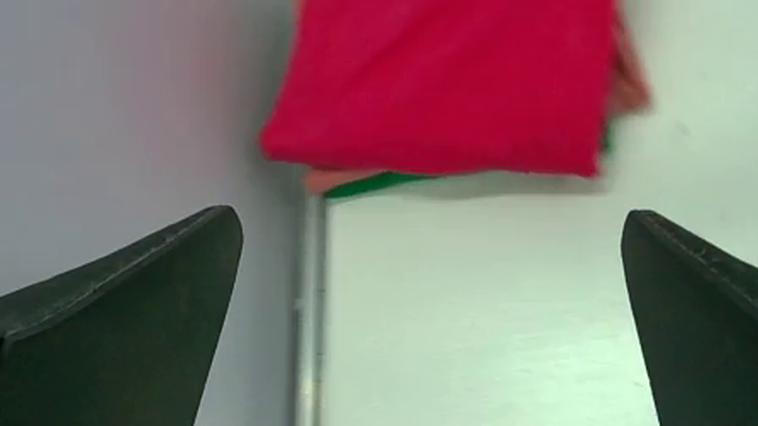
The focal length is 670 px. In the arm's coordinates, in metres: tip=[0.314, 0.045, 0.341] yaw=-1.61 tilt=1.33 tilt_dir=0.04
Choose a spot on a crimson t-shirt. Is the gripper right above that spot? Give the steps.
Crimson t-shirt: pixel (453, 53)
Going straight down, the gripper lands at: (594, 376)
Error right in the picture ~ -0.075 m
Error up in the picture ~ 0.216 m
Picture right, in the arm's axes = (cos(yaw), sin(yaw)) = (cos(-1.61), sin(-1.61)) = (-0.039, -0.999)
Picture up, in the arm's axes = (-sin(yaw), cos(yaw)) = (0.999, -0.039)
Move = error right * picture right + error up * picture up = -0.075 * (-0.039, -0.999) + 0.216 * (0.999, -0.039) = (0.219, 0.067) m
Target = tip + move = (0.314, 0.045) + (0.219, 0.067) = (0.533, 0.112) m
Distance to move = sqrt(0.219**2 + 0.067**2) = 0.229 m
Lined up (within 0.02 m)? 0.229 >= 0.02, so no
